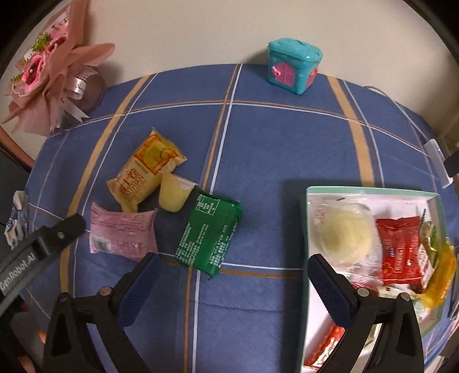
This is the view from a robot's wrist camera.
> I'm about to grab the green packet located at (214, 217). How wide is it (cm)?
4.2
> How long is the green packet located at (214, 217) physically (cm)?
6.9
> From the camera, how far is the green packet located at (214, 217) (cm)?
16.0
